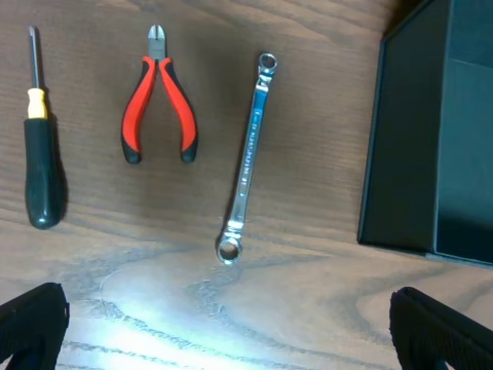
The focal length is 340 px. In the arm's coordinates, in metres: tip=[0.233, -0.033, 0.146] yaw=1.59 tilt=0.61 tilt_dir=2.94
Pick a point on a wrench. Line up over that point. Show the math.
Wrench: pixel (229, 243)
Where the gripper would land: (197, 259)
Gap right in the picture ~ 0.023 m
Gap up in the picture ~ 0.013 m
Picture right, in the arm's axes = (cos(yaw), sin(yaw)) = (cos(1.59), sin(1.59)) = (-0.019, 1.000)
Picture up, in the arm's axes = (-sin(yaw), cos(yaw)) = (-1.000, -0.019)
Move = gap right * picture right + gap up * picture up = 0.023 * (-0.019, 1.000) + 0.013 * (-1.000, -0.019) = (-0.013, 0.023) m
Goal = tip + move = (0.233, -0.033) + (-0.013, 0.023) = (0.220, -0.010) m
Length of the move = sqrt((-0.013)**2 + 0.023**2) = 0.026 m
Lined up before the move (within 0.02 m)? 0.026 >= 0.02, so no
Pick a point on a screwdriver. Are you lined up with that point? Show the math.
Screwdriver: pixel (44, 181)
Where the gripper would land: (197, 259)
Gap right in the picture ~ -0.104 m
Gap up in the picture ~ 0.053 m
Picture right, in the arm's axes = (cos(yaw), sin(yaw)) = (cos(1.59), sin(1.59)) = (-0.019, 1.000)
Picture up, in the arm's axes = (-sin(yaw), cos(yaw)) = (-1.000, -0.019)
Move = gap right * picture right + gap up * picture up = -0.104 * (-0.019, 1.000) + 0.053 * (-1.000, -0.019) = (-0.051, -0.105) m
Goal = tip + move = (0.233, -0.033) + (-0.051, -0.105) = (0.182, -0.138) m
Length of the move = sqrt((-0.051)**2 + (-0.105)**2) = 0.117 m
Lined up (within 0.02 m)? 0.117 >= 0.02, so no
